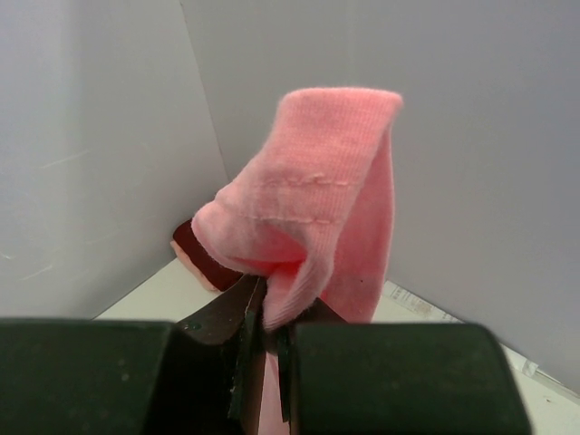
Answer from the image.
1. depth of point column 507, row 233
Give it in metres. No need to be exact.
0.52m.
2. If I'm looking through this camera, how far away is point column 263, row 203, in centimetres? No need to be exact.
9cm.
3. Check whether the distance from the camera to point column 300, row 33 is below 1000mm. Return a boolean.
True
